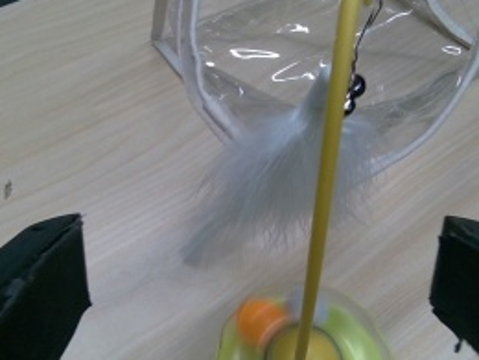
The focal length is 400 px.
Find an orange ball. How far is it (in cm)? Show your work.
Position in the image: (262, 316)
Edge pixels: (241, 336), (274, 303)
Apparent size = √((274 − 241)² + (336 − 303)²) = 47 px
Physical size ≈ 2.4 cm
Distance from the camera = focal length × physical size / apparent size = 400 × 2.4 / 47 = 20.4 cm
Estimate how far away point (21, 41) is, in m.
0.38
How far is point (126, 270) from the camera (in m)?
0.27
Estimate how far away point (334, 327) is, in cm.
19.5
